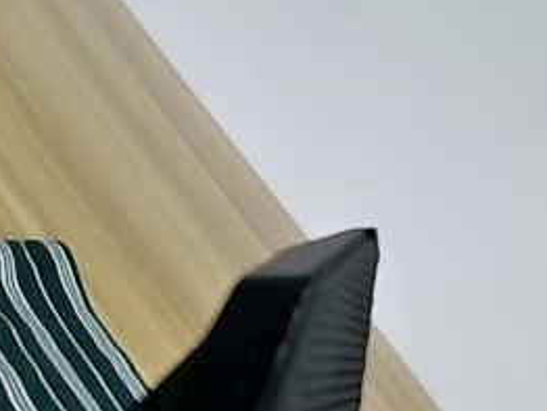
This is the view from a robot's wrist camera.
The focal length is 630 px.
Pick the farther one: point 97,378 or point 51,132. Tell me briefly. Of point 97,378 and point 51,132, the more remote from the camera is point 51,132.
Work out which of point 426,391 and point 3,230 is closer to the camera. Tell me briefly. Comparing point 426,391 with point 3,230, the nearer to the camera is point 3,230.
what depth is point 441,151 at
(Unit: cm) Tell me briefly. The distance from the camera to point 441,151 is 60.7 cm.
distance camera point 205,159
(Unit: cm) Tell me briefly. The depth of point 205,159 is 61.2 cm.
